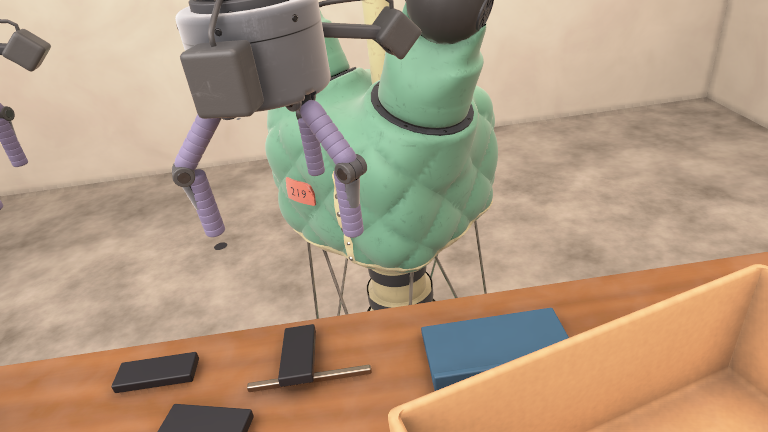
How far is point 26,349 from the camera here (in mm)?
1911

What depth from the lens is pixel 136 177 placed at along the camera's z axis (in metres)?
3.101

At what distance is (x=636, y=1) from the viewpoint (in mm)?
2857

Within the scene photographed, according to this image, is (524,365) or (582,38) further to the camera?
(582,38)

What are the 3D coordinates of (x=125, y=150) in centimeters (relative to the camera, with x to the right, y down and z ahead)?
(-149.3, -37.8, 301.2)

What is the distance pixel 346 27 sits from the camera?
12.99 inches

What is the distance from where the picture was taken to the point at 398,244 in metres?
0.839

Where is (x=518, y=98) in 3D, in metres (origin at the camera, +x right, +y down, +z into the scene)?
(0.795, -0.694, 3.082)

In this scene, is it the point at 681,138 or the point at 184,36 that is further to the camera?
the point at 681,138

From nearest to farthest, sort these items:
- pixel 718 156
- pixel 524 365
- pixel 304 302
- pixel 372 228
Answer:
pixel 524 365 < pixel 372 228 < pixel 304 302 < pixel 718 156

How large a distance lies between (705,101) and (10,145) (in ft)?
11.663

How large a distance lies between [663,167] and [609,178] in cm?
28.4

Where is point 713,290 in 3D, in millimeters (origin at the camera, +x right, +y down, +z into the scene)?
(264, 60, 417)

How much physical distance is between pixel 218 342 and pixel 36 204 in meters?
2.927

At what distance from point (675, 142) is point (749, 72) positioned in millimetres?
602

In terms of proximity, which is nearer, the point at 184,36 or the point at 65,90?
the point at 184,36

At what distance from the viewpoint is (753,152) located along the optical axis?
100.70 inches

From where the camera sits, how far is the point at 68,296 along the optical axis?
7.091 feet

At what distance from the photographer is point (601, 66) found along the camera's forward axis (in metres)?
3.030

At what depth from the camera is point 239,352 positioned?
0.593 m

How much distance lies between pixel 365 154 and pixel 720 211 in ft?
6.533

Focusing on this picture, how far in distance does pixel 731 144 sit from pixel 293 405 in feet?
9.445

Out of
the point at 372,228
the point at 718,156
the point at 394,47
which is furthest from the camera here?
the point at 718,156
